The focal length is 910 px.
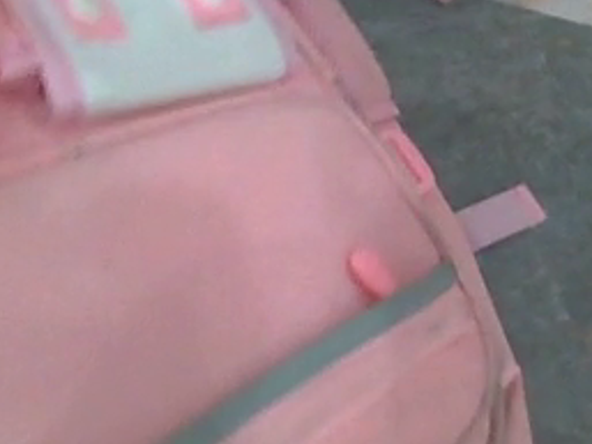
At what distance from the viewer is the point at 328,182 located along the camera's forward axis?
32.4 centimetres

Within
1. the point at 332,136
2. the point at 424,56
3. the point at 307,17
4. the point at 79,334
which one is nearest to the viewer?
the point at 79,334

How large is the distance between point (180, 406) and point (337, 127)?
12.8 centimetres

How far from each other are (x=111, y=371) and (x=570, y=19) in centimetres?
53.6

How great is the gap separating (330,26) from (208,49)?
0.12m

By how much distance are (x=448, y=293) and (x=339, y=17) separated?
0.19m

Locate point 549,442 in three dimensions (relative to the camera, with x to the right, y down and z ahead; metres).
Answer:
(0.133, 0.116, 0.457)

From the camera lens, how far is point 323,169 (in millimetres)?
327

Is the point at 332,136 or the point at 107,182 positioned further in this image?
the point at 332,136

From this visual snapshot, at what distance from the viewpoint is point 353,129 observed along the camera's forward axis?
34.5 centimetres

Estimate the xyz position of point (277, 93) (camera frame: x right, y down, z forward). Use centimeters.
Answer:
(-0.6, -4.7, 34.4)

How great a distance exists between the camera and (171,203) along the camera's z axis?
29.5 cm

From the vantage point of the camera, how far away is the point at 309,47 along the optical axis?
39.8 cm

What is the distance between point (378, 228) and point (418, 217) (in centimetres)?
2.0

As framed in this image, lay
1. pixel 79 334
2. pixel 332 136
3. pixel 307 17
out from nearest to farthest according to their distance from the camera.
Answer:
pixel 79 334, pixel 332 136, pixel 307 17

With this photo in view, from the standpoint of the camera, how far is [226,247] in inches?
11.60

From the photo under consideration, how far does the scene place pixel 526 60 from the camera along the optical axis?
62.5 centimetres

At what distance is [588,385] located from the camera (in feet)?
1.61

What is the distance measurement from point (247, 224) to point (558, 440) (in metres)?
0.25

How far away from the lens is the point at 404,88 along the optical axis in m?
0.55

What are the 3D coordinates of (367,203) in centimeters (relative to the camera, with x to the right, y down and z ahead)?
(2.6, -0.6, 32.7)

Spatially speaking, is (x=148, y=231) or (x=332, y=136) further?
(x=332, y=136)

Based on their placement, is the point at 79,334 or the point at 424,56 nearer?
the point at 79,334
